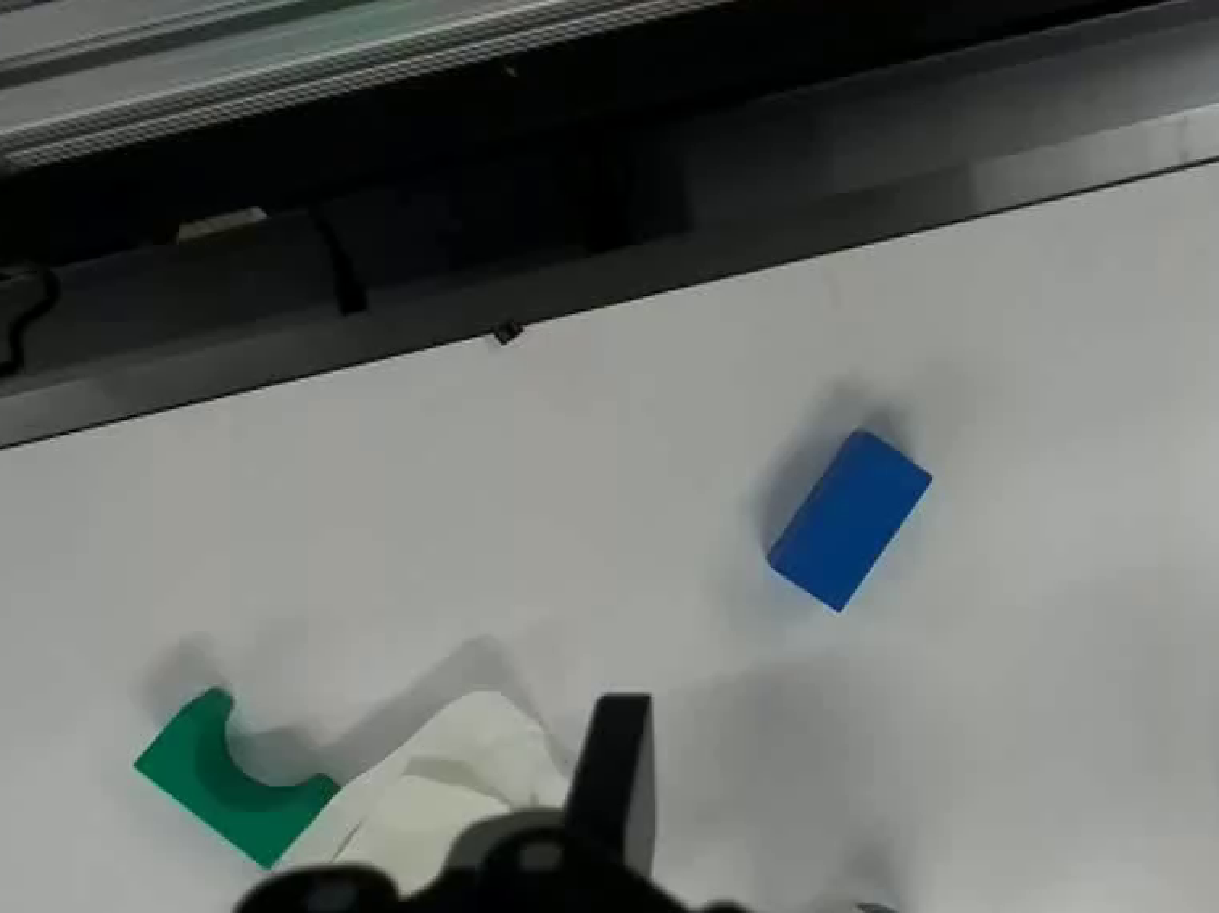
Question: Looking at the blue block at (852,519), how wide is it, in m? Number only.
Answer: 0.036

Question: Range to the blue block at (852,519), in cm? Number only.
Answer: 43.0

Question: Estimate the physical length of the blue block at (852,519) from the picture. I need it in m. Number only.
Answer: 0.062

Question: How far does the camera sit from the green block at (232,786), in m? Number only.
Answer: 0.435

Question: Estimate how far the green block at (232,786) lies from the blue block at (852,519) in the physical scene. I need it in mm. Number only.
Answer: 248

